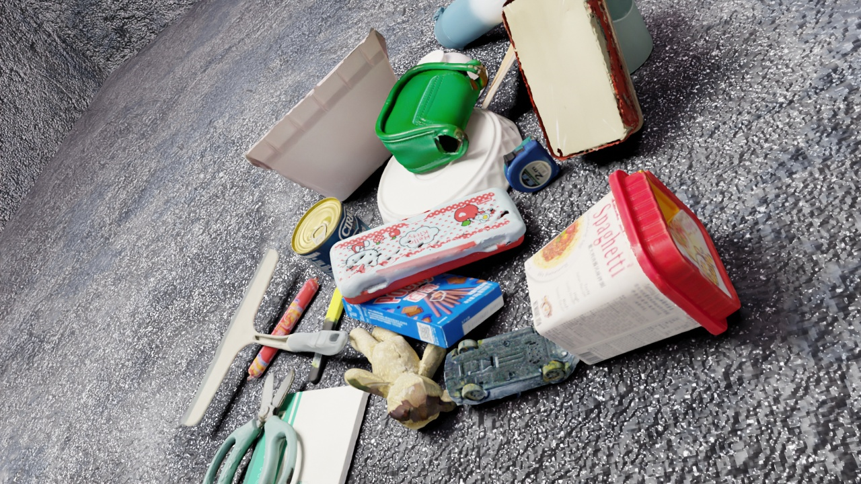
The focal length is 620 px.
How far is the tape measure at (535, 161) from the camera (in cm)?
65.6
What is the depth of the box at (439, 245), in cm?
63.7
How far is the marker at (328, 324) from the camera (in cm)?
73.0
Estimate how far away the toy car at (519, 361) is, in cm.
53.3
